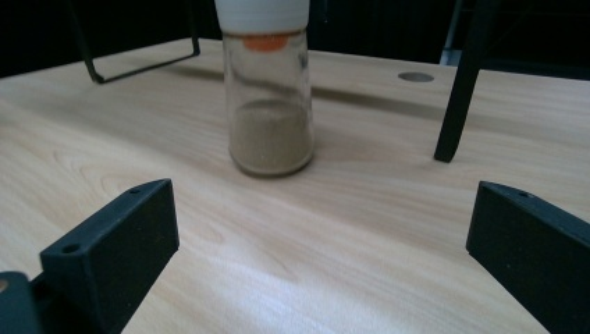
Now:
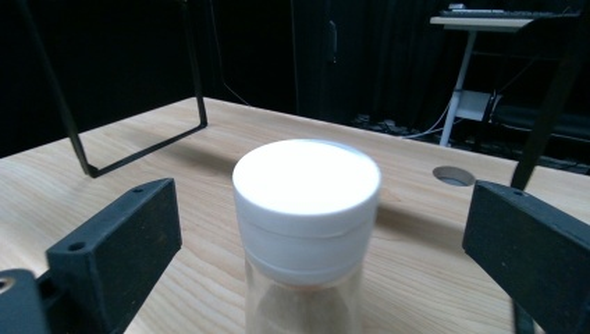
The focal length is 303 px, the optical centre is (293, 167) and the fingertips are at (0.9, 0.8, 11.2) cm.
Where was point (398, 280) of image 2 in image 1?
[353, 126]
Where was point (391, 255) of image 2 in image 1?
[350, 115]
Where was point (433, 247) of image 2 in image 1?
[387, 111]
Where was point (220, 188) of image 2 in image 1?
[212, 87]
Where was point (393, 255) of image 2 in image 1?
[351, 115]
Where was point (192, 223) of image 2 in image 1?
[187, 104]
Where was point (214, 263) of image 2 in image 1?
[207, 122]
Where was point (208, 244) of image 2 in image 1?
[201, 113]
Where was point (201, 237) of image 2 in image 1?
[195, 110]
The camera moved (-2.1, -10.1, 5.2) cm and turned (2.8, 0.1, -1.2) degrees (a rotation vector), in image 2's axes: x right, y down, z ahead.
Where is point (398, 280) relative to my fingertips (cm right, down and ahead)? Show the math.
Match in image 1: (353, 126)
Lens distortion: small
Corrected for the turn = (353, 126) rotated by (-2.8, -0.1, 1.2) degrees = (353, 142)
Shift in y = 142 - 280 = -138 px
Pixels from centre = 142 - 167 = -25 px
Depth = (focal length · move down - pixels from centre · move ahead) / shift = (303 · (-10.1) - (-25) · 5.2) / (-138) = (-3060.3 - (-130)) / (-138) = -2930.3 / (-138) = 21.2 cm
Right of the camera = (x - centre x) · depth / focal length = (398 - 293) · 21.2 / 303 = 7.3 cm
Down from the camera = (y - centre y) · depth / focal length = (280 - 167) · 21.2 / 303 = 7.9 cm
Offset = (right, down, depth) - fingertips = (7.3, 7.9, 21.2) - (0.9, 0.8, 11.2) = (6.4, 7.1, 10.0) cm
Would closing now pinch that exact spot? no
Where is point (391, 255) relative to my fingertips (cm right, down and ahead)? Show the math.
Match in image 1: (350, 115)
Lens distortion: small
Corrected for the turn = (350, 115) rotated by (-2.8, -0.1, 1.2) degrees = (350, 131)
Shift in y = 131 - 255 = -124 px
Pixels from centre = 131 - 167 = -36 px
Depth = (focal length · move down - pixels from centre · move ahead) / shift = (303 · (-10.1) - (-36) · 5.2) / (-124) = (-3060.3 - (-187.2)) / (-124) = -2873.1 / (-124) = 23.2 cm
Right of the camera = (x - centre x) · depth / focal length = (391 - 293) · 23.2 / 303 = 7.5 cm
Down from the camera = (y - centre y) · depth / focal length = (255 - 167) · 23.2 / 303 = 6.7 cm
Offset = (right, down, depth) - fingertips = (7.5, 6.7, 23.2) - (0.9, 0.8, 11.2) = (6.6, 5.9, 12.0) cm
Would closing now pinch that exact spot? no
